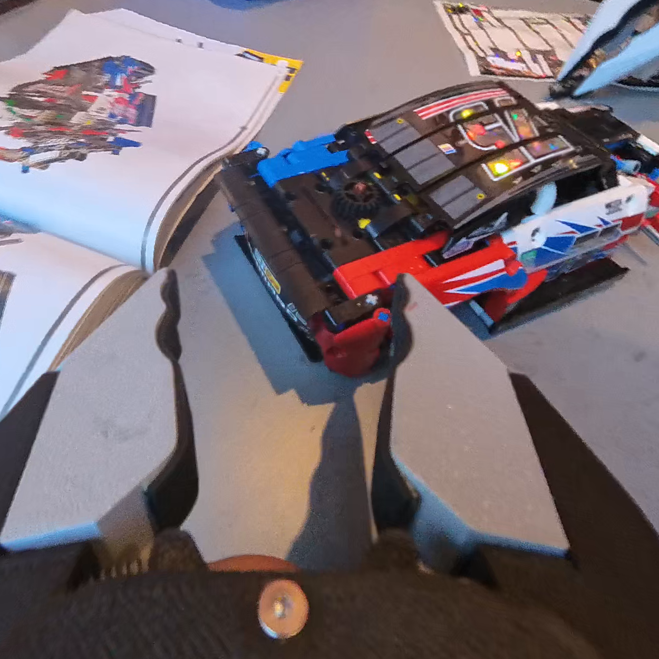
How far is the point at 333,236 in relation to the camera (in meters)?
0.18

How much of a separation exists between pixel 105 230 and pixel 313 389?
0.403 ft

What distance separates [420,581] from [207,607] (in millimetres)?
26

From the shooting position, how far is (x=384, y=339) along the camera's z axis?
174 millimetres

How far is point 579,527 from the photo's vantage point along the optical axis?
0.07 m

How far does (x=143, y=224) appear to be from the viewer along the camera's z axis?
0.19m

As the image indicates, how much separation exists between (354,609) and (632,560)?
0.04 metres

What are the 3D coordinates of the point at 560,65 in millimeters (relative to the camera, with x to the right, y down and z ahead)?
(214, -250, 413)

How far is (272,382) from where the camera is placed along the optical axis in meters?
0.19

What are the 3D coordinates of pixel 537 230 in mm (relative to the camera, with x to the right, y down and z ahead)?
(95, -47, 207)

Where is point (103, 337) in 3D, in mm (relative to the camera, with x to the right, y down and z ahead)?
(-54, 1, 95)

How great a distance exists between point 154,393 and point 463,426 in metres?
0.06

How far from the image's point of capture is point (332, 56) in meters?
0.37

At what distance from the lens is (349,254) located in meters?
0.18

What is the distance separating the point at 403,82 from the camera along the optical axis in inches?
14.17

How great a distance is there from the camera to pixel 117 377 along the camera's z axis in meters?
0.08

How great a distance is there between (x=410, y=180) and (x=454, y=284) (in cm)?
5.1
